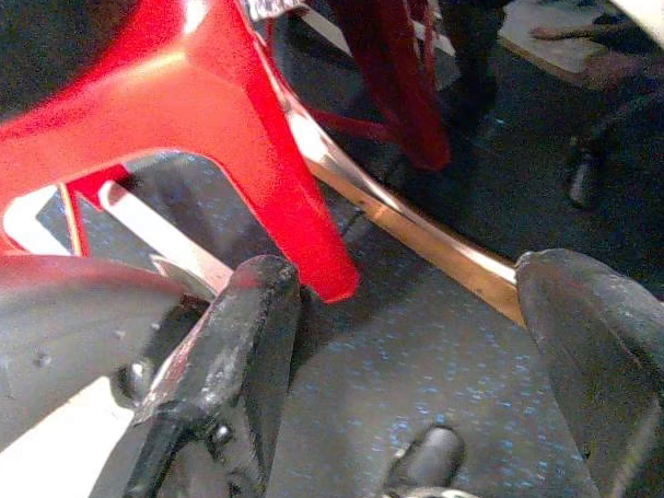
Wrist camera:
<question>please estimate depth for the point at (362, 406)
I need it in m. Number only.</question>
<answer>0.656</answer>
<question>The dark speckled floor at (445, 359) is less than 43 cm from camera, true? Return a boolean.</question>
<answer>False</answer>
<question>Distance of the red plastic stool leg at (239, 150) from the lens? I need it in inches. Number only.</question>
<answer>13.7</answer>
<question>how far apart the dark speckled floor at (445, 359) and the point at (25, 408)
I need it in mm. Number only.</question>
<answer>530</answer>
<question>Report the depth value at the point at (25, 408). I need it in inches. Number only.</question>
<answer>9.1</answer>
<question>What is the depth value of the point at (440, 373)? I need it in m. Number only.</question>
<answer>0.642</answer>
